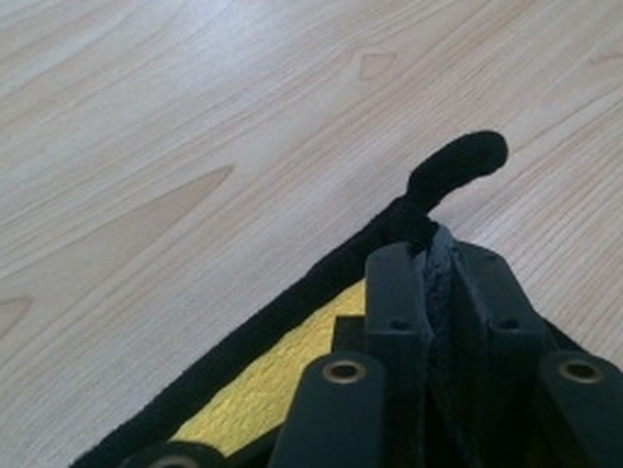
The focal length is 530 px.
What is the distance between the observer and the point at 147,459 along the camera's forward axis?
62 millimetres

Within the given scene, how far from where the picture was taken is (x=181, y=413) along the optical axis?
0.147 m

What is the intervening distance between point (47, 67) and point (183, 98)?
1.94 inches

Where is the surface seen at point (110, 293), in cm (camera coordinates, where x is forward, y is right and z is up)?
(16.3, -5.8, -1.8)

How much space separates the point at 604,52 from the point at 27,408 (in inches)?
9.93

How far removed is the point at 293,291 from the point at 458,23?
14.3 centimetres

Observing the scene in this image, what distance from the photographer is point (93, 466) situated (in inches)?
5.50

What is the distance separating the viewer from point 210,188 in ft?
0.595

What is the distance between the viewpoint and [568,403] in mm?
60

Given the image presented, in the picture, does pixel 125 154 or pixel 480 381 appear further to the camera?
pixel 125 154

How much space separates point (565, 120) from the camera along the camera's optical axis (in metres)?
0.203

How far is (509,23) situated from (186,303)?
0.596 feet

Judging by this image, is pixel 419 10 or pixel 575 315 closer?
pixel 575 315

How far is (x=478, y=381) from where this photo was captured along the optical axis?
3.02 inches

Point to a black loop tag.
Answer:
(458, 159)

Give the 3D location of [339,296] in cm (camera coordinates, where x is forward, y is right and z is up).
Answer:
(16.4, 0.9, -1.9)

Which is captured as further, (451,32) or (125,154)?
(451,32)

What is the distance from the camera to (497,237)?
6.94 inches
